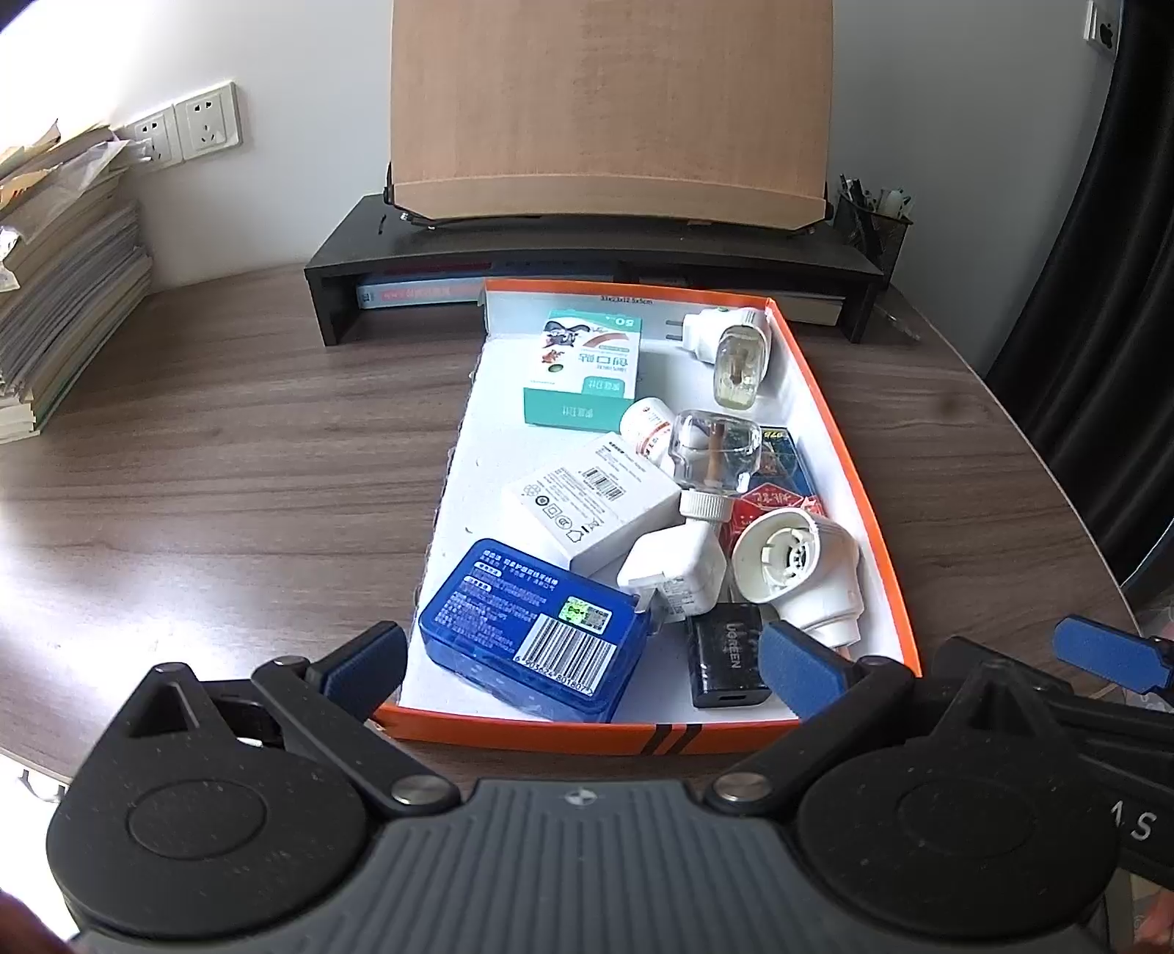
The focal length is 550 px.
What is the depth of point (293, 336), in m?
0.430
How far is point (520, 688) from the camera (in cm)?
21.1
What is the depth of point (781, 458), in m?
0.314
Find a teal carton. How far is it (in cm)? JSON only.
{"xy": [580, 379], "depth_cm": 33.6}
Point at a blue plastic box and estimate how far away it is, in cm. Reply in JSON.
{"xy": [552, 641], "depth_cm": 21.7}
